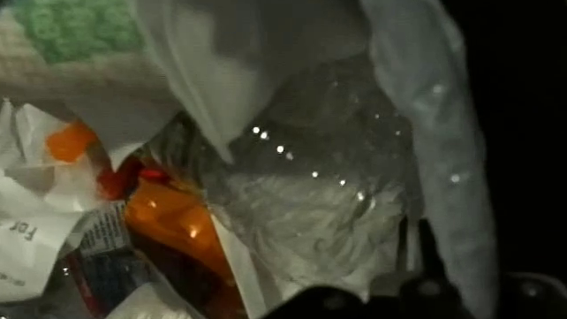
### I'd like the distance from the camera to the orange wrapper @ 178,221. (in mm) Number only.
214

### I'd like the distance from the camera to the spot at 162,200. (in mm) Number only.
215

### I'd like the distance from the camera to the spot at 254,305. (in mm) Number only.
203

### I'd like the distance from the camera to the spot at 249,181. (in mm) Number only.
194

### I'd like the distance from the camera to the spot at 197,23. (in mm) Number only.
121

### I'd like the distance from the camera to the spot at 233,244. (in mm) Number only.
203

